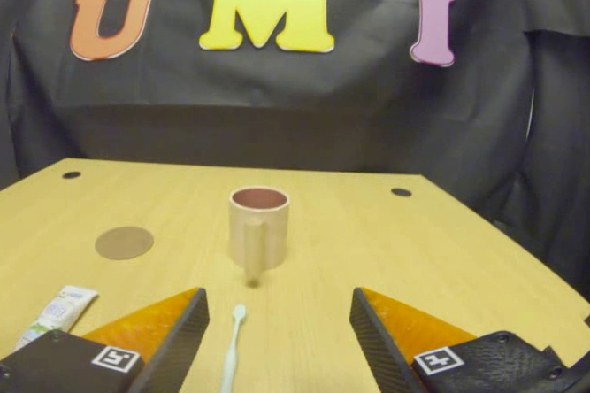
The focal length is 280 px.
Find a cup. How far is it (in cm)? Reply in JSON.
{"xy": [259, 227], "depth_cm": 29.4}
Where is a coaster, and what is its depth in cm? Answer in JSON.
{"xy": [123, 242], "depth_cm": 36.3}
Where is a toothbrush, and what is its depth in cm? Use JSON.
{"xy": [227, 371], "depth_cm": 18.3}
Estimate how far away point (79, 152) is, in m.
0.75
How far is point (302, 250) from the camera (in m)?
0.39
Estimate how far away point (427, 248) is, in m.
0.39
